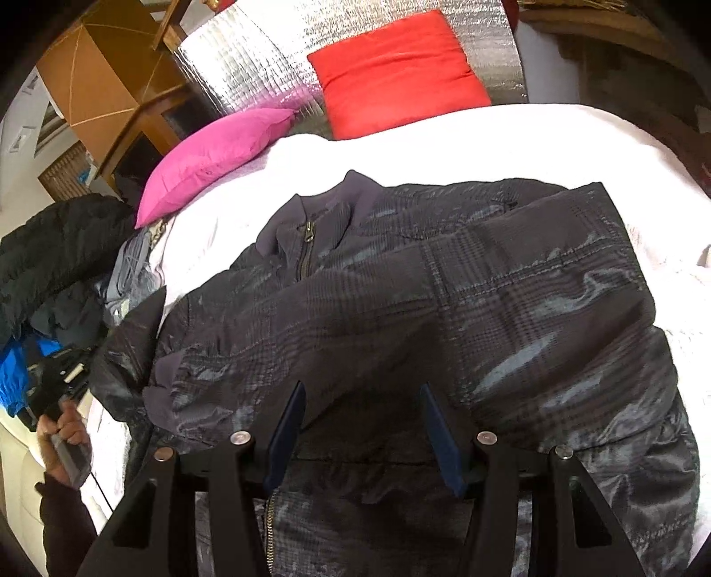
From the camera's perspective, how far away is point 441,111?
459 millimetres

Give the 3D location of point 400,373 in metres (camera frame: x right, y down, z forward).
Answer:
(0.023, 0.032, 0.143)

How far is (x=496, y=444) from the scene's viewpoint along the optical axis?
69mm

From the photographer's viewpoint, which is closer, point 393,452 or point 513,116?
point 393,452

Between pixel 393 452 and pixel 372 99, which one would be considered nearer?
pixel 393 452

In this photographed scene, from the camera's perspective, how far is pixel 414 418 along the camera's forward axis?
12.9 cm

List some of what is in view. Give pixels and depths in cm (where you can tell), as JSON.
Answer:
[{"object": "magenta pillow", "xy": [213, 156], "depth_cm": 42.2}, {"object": "white bed", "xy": [511, 142], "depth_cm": 27.8}, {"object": "dark plaid jacket", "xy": [445, 302], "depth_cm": 15.4}, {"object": "red pillow", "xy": [396, 76]}]

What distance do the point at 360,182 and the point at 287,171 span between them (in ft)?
0.706

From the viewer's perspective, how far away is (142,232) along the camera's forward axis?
527 mm

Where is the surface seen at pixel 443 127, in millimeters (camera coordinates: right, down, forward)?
(149, -323, 378)

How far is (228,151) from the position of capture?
42.2cm

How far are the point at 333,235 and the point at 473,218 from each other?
0.460ft

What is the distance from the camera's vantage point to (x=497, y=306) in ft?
0.458

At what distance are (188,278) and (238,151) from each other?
0.274 meters

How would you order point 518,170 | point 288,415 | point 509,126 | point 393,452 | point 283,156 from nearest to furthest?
point 288,415, point 393,452, point 518,170, point 509,126, point 283,156

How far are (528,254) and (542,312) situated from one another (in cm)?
4.0

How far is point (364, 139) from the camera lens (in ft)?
1.509

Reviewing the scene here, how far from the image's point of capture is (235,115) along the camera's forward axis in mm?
501
